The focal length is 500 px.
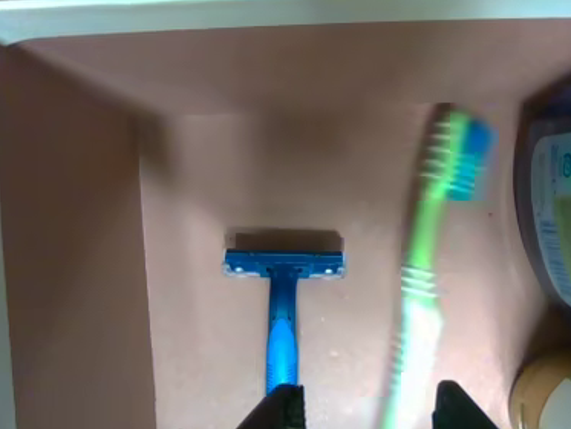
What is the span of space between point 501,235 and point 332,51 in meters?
0.10

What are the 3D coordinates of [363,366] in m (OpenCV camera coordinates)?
(0.029, 0.056, 0.180)

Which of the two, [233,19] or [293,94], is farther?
[293,94]

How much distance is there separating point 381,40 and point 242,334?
11.5 centimetres

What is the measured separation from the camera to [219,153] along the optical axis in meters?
0.18

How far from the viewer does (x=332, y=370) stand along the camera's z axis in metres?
0.18

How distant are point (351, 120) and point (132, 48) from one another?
8.7 cm

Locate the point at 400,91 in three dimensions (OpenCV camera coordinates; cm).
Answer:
(3.7, -4.0, 15.8)

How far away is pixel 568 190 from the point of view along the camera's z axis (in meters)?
0.13

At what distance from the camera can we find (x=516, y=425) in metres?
0.17

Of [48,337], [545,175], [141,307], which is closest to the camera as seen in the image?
[48,337]

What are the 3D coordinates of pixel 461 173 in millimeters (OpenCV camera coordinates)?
(64, -15, 176)

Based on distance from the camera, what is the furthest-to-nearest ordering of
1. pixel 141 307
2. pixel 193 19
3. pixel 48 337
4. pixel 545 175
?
pixel 141 307 > pixel 545 175 > pixel 48 337 > pixel 193 19

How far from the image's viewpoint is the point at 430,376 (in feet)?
0.58

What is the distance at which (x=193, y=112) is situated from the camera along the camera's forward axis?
178mm

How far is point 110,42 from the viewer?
0.358ft

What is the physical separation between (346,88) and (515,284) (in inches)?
3.75

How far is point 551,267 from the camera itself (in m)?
0.15

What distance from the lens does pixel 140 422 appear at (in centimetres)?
16.9

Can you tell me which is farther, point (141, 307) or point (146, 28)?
point (141, 307)

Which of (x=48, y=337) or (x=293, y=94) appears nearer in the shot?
(x=48, y=337)

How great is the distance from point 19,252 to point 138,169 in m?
0.08

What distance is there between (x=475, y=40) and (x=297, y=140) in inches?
3.10
